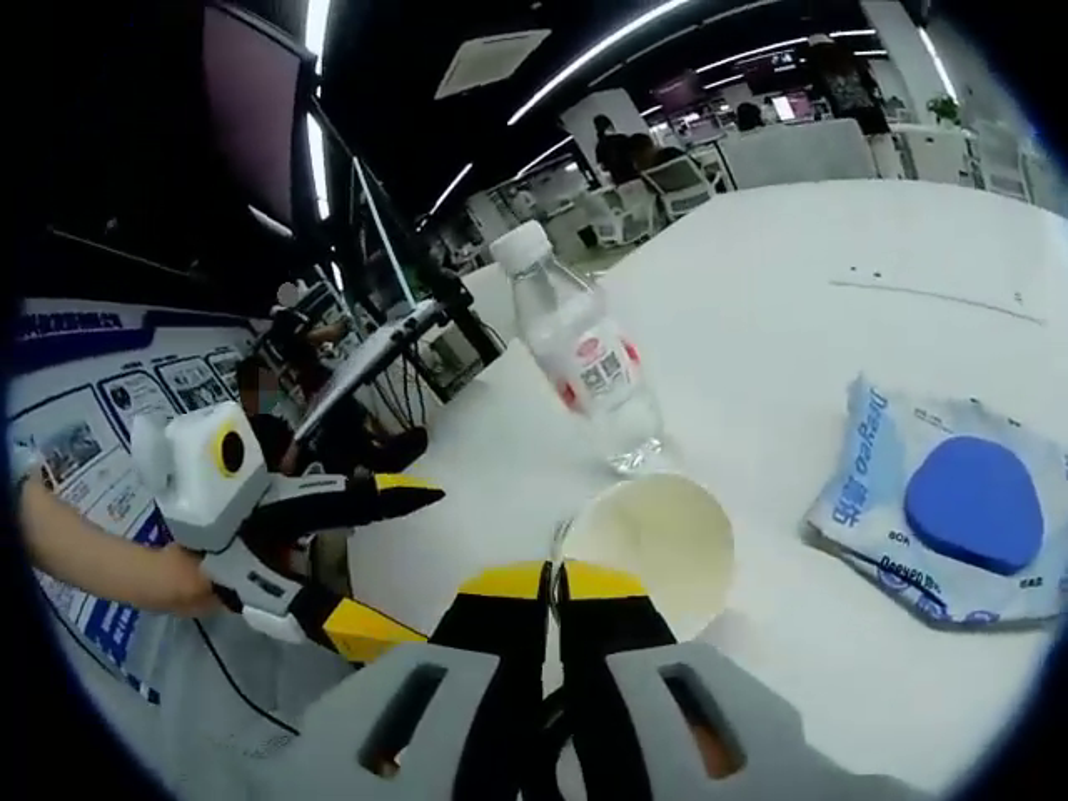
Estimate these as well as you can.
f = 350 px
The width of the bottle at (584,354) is 5.0cm.
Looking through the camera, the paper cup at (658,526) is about 11.2cm away.
